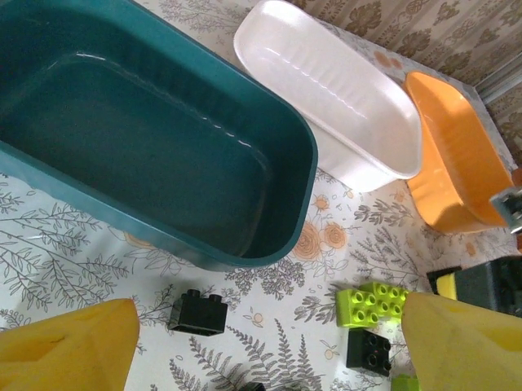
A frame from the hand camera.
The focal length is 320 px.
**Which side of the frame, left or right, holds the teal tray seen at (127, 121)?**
Left.

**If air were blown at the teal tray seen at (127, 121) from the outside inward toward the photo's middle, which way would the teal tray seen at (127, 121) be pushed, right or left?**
Right.

